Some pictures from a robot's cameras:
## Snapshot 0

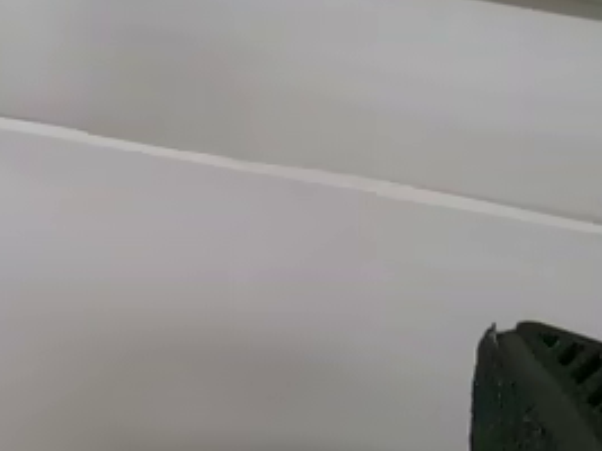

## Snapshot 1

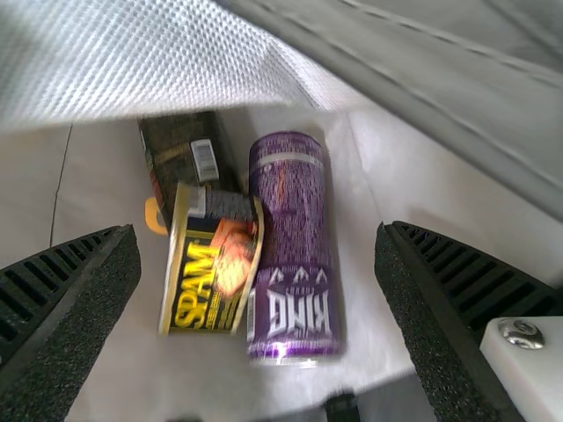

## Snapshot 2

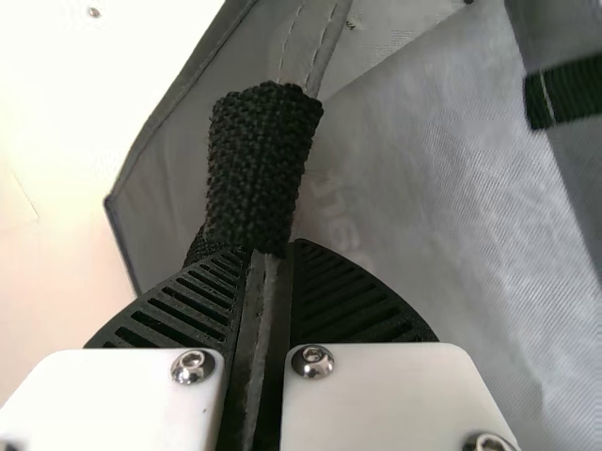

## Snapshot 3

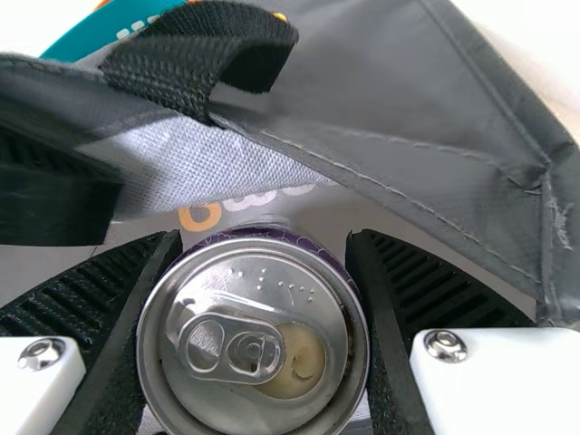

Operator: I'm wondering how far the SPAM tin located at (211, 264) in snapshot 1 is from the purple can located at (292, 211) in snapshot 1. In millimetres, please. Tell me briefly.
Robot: Looks like 65 mm.
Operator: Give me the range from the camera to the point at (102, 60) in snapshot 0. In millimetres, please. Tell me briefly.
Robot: About 471 mm.
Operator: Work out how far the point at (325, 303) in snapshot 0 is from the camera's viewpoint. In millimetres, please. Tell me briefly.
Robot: I'd estimate 353 mm.
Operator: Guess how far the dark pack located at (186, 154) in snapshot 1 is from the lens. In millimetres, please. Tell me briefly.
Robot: 254 mm from the camera.
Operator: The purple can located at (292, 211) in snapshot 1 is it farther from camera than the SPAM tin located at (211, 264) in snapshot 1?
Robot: Yes
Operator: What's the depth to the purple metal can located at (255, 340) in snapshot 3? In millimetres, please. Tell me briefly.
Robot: The camera is 80 mm from the purple metal can located at (255, 340) in snapshot 3.
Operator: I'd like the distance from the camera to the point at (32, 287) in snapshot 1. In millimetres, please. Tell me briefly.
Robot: It's 79 mm away.
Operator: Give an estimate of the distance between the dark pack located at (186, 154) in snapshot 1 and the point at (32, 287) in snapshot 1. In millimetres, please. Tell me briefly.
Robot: About 186 mm, straight-line.
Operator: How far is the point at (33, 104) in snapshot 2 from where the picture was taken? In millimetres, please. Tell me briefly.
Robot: It's about 432 mm away.
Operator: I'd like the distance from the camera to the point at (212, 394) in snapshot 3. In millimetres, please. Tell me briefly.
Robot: The depth is 83 mm.
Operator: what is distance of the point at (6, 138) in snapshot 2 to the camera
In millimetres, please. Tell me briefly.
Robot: Looks like 408 mm.
